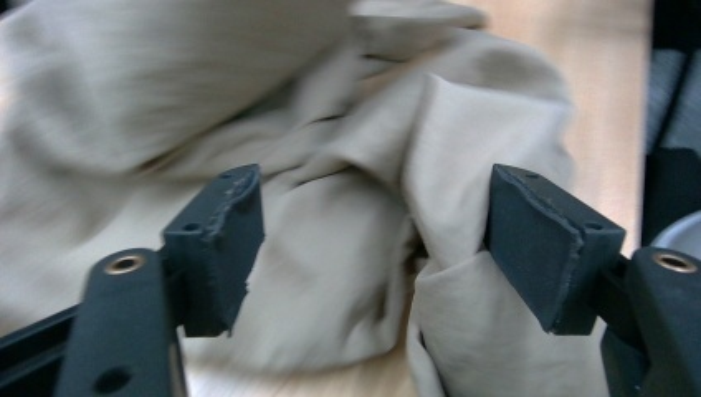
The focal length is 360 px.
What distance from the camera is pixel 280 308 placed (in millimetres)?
175

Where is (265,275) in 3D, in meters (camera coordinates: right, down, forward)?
(-0.043, 0.039, 0.181)

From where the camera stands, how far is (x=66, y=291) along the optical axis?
195 mm

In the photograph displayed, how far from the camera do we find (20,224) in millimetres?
207

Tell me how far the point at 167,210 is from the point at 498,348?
0.190 meters

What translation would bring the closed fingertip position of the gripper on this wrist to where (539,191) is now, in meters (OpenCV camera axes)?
(0.037, -0.004, -0.023)

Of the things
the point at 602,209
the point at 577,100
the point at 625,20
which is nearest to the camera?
the point at 602,209

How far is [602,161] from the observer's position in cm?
21.2

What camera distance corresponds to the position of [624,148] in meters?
0.216

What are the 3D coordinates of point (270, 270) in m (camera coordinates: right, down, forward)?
(-0.041, 0.036, 0.182)

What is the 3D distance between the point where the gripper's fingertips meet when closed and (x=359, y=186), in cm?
8.0

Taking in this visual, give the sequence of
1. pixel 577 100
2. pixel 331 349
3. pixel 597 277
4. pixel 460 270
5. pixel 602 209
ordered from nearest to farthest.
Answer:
1. pixel 597 277
2. pixel 460 270
3. pixel 331 349
4. pixel 602 209
5. pixel 577 100

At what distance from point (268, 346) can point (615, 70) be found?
29.6 centimetres

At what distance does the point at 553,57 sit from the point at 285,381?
0.287 meters

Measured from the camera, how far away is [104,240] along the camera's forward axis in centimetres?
21.1

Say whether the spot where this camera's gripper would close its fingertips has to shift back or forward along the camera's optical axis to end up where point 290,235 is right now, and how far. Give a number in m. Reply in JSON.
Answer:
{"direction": "forward", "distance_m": 0.074}

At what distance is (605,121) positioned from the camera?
0.230m

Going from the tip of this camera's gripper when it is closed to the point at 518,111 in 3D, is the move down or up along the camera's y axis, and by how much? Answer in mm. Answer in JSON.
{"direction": "up", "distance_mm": 35}

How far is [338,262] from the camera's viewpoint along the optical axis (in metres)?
0.179

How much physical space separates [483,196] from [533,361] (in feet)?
0.182

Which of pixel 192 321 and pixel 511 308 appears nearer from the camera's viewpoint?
pixel 192 321

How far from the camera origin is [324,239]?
18.3 cm

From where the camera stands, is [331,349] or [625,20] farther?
[625,20]

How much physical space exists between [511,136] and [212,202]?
10.6cm

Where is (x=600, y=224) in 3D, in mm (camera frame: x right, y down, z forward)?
(52, 5, 74)

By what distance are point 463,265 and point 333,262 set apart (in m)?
0.086

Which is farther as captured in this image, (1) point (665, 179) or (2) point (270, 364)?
(1) point (665, 179)
